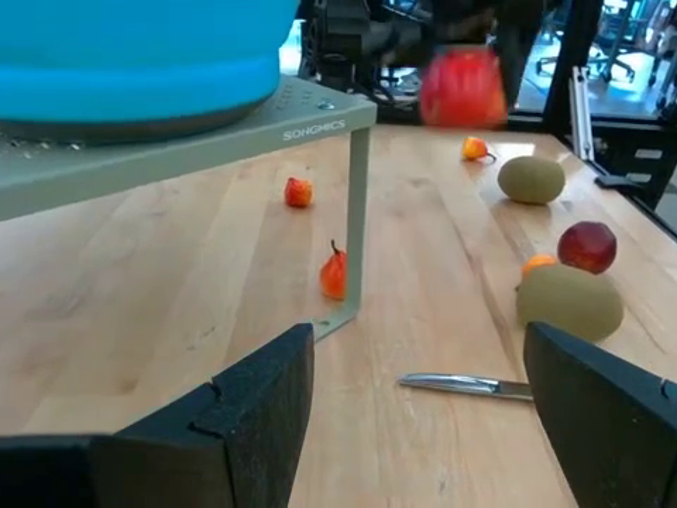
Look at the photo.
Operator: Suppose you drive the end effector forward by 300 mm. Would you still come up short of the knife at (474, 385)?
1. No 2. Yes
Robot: 1. No
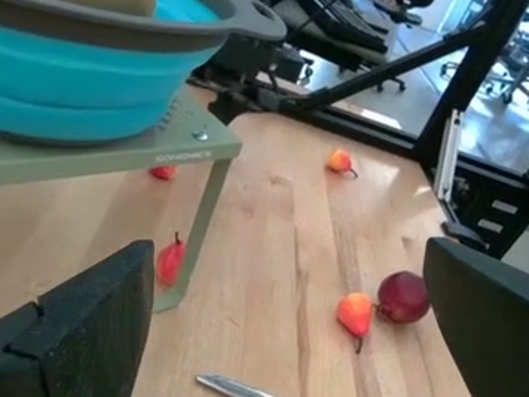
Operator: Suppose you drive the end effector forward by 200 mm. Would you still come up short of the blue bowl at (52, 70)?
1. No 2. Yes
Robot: 1. No
